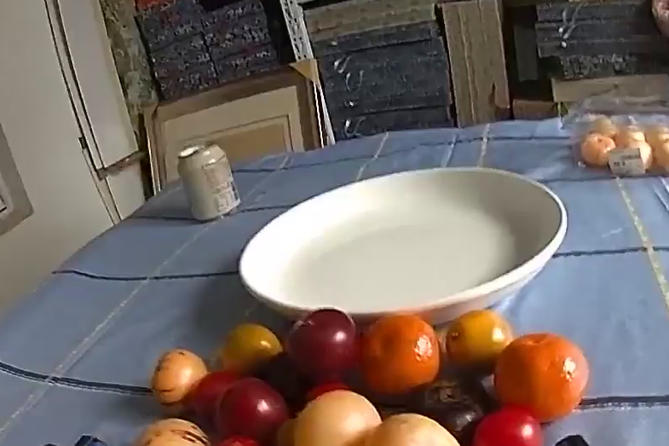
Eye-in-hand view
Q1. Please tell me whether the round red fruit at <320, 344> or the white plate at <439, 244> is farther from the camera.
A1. white plate

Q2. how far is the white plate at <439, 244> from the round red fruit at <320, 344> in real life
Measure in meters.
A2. 0.199

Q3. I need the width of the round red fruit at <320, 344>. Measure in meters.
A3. 0.040

